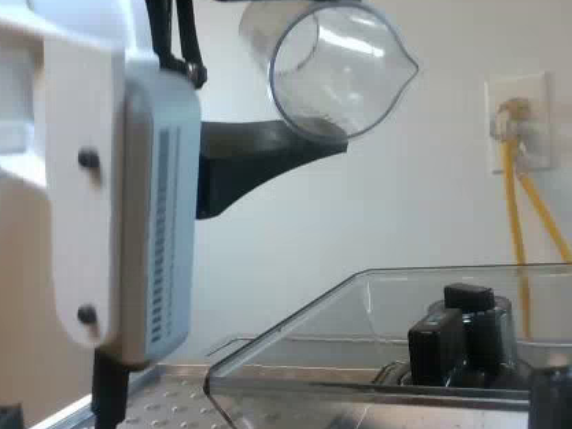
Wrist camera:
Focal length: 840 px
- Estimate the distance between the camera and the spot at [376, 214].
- 120.6 cm from the camera.
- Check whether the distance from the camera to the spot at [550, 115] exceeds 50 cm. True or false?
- True.
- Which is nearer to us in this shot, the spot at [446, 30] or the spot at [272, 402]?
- the spot at [272, 402]
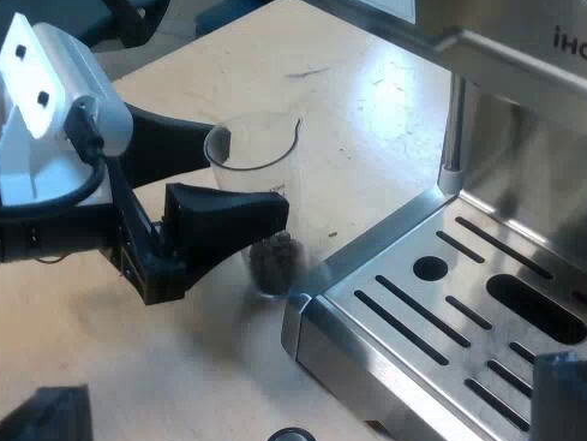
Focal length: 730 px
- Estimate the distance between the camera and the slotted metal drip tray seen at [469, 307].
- 37.8 cm from the camera.
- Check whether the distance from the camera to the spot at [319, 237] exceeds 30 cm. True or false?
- True.
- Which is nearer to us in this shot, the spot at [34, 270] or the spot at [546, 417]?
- the spot at [546, 417]
